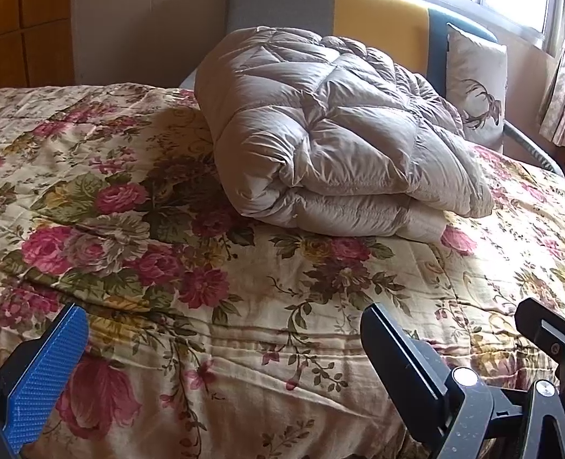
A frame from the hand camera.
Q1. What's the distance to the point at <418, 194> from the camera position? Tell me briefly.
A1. The distance between the lens and the point at <418, 194> is 25.4 centimetres.

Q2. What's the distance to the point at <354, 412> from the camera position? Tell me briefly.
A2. The distance between the lens and the point at <354, 412> is 17.0 centimetres.

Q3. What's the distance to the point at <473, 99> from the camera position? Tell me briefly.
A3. The distance between the lens and the point at <473, 99> is 100.5 centimetres.

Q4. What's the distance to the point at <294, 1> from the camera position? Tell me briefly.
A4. The distance between the lens and the point at <294, 1> is 97.0 centimetres.

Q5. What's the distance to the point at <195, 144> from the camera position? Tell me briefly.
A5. The distance between the lens and the point at <195, 144> is 39.5 centimetres.

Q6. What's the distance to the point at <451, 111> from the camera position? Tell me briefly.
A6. The distance between the lens and the point at <451, 111> is 34.0 centimetres.

